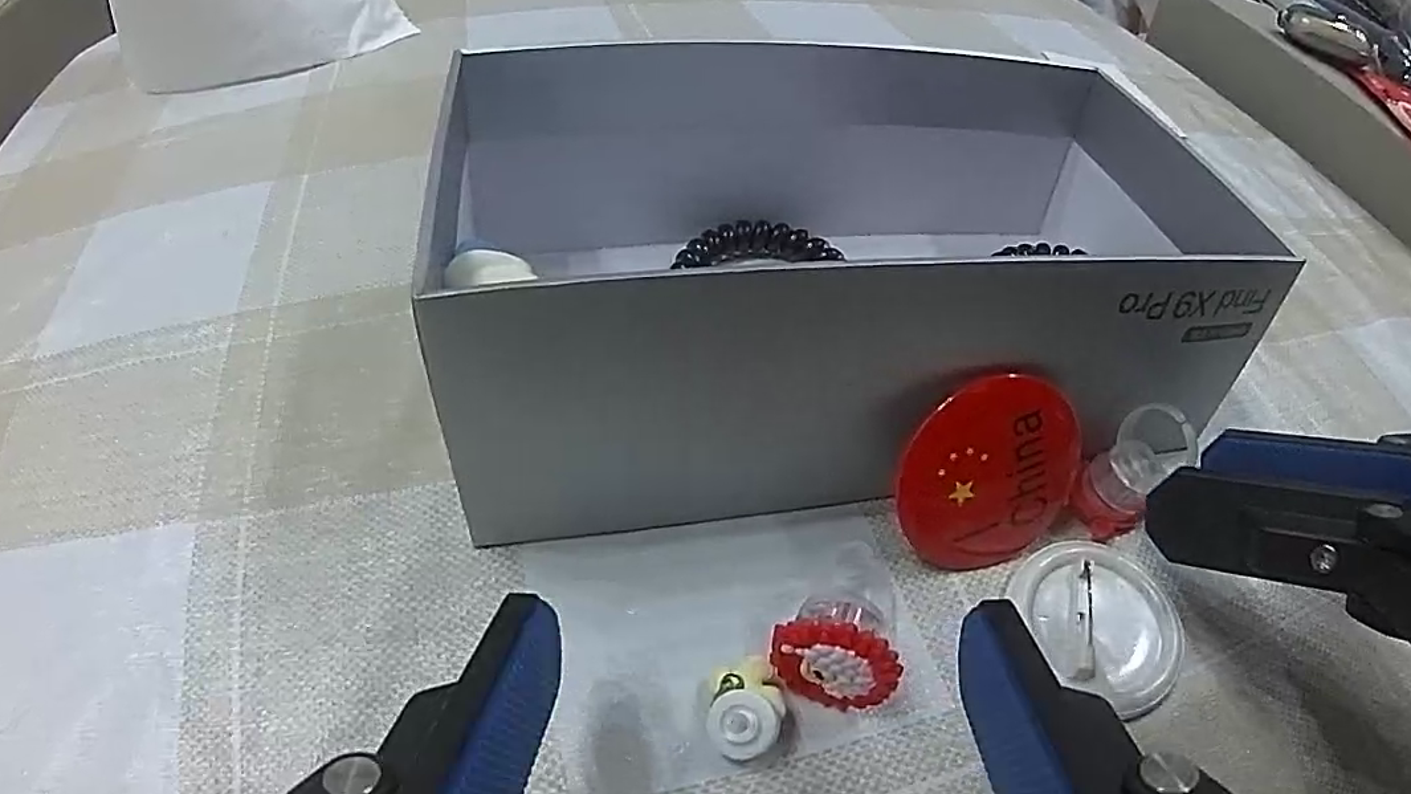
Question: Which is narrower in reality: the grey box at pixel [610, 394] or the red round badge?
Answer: The red round badge

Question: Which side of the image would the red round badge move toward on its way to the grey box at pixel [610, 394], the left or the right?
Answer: Left

